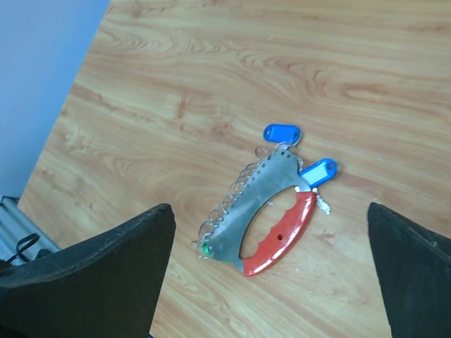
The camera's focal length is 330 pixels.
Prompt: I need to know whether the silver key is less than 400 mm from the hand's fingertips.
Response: yes

